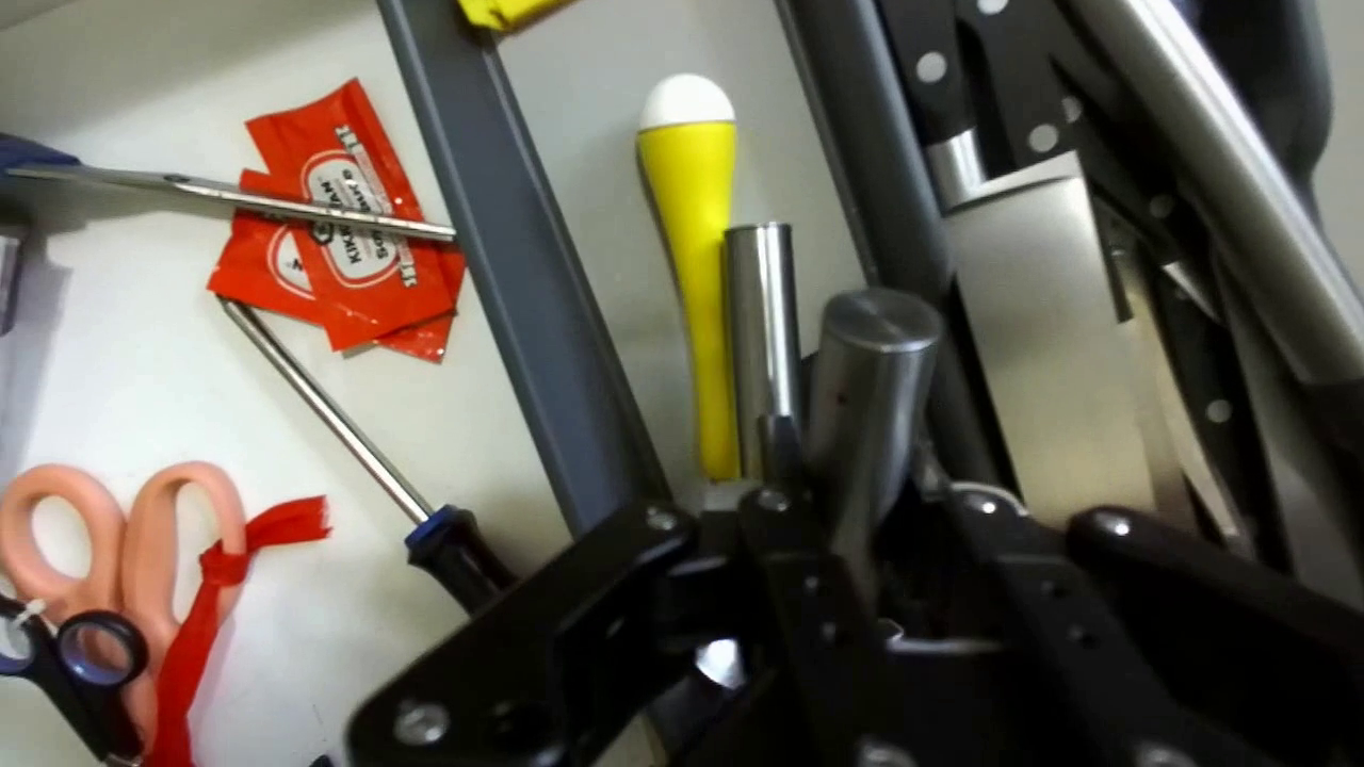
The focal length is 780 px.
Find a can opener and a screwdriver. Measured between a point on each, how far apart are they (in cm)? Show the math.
Can opener: pixel (879, 362), depth ≈ 11.9 cm
Screwdriver: pixel (331, 415), depth ≈ 26.4 cm
Gap in the image plane ≈ 15.0 cm
Depth gap = 26.4 - 11.9 = 14.5 cm
Total distance = √(gap in the image plane² + depth gap²) = √(15.0² + 14.5²) = 20.9 cm
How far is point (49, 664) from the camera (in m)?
0.27
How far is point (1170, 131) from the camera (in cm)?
21.4
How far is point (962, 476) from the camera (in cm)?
24.6
